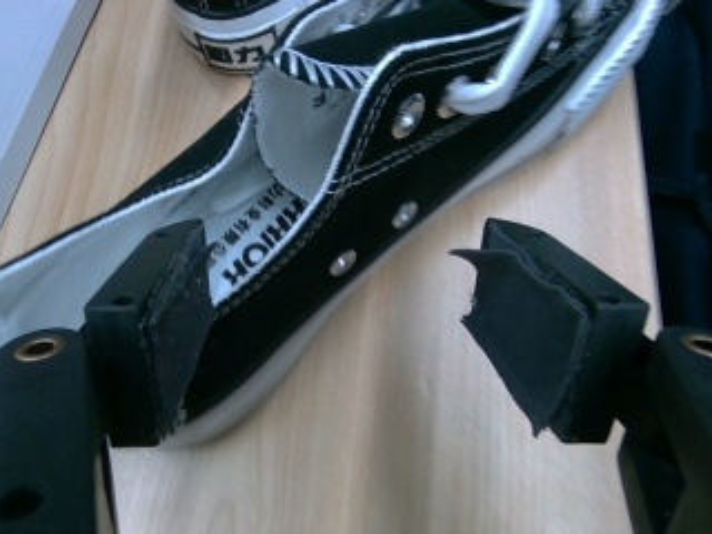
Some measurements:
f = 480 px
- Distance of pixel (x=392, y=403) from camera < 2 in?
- Nope.
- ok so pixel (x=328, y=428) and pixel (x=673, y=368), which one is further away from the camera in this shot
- Pixel (x=328, y=428).
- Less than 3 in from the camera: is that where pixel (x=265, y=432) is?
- Nope.
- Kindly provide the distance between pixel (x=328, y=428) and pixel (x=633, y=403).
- 3.7 in.
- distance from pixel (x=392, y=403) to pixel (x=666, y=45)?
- 9.5 in.
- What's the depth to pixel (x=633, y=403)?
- 3.1 in.
